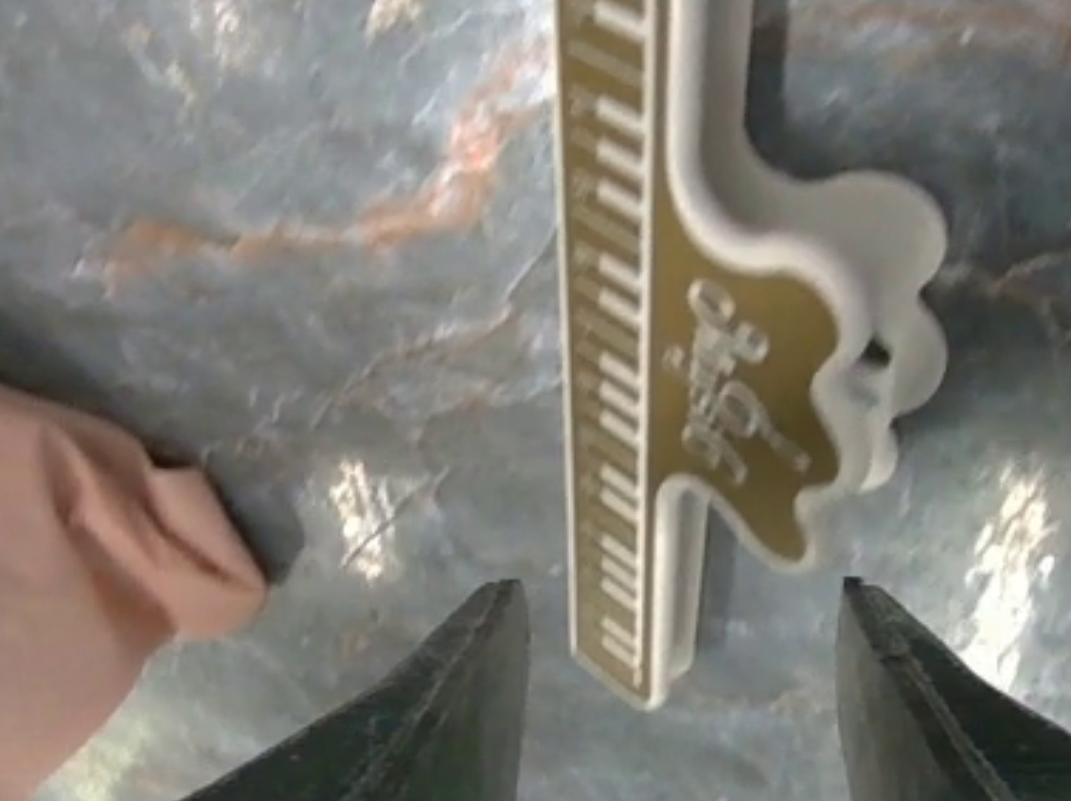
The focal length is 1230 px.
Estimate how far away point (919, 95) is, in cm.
12.4
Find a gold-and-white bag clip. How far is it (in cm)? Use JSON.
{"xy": [677, 322], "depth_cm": 14.0}
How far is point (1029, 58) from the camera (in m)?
0.118
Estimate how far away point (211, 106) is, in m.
0.160
